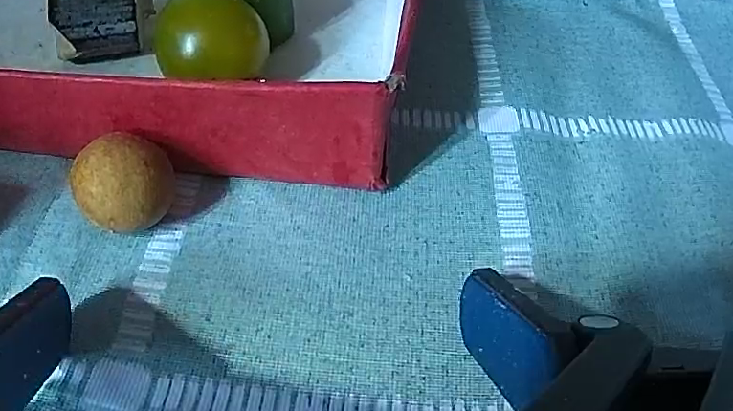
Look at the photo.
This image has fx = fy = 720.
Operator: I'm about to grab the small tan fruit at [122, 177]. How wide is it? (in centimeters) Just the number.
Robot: 2.6
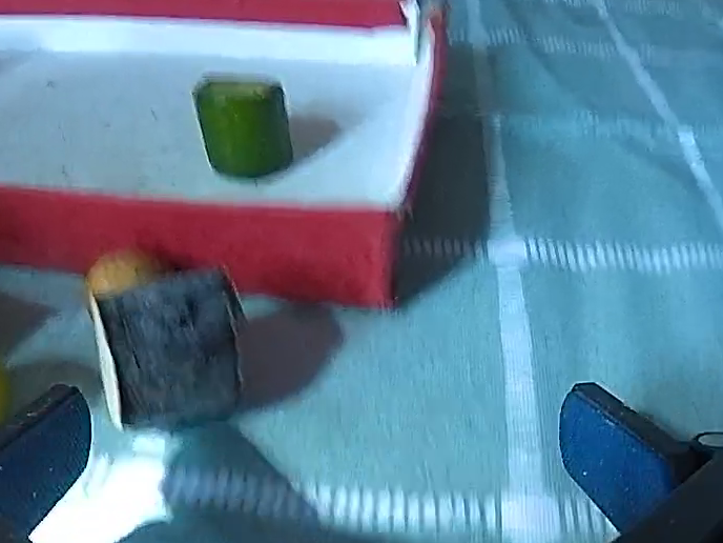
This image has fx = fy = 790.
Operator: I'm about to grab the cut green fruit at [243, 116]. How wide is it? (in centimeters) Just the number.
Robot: 3.1
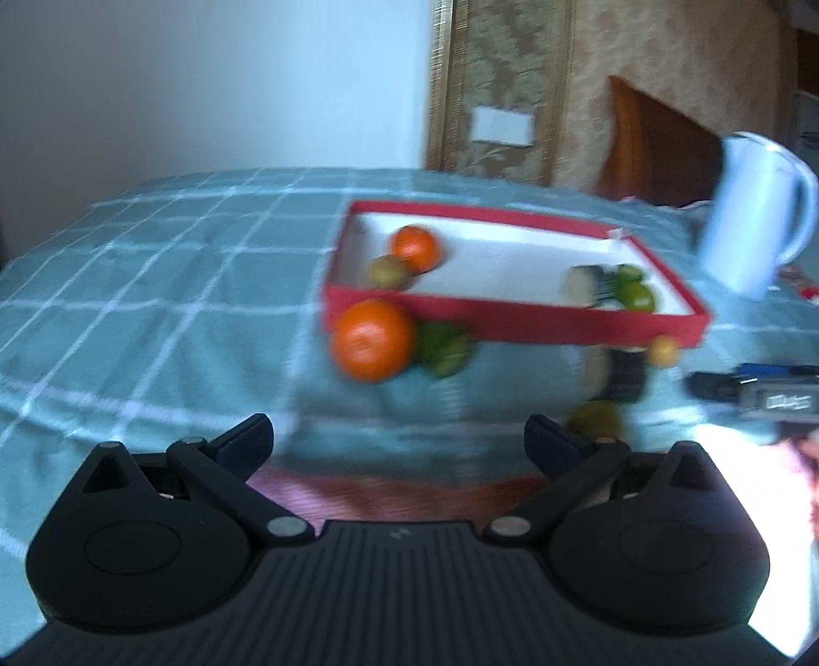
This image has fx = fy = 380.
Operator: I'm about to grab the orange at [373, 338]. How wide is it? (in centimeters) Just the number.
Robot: 4.1
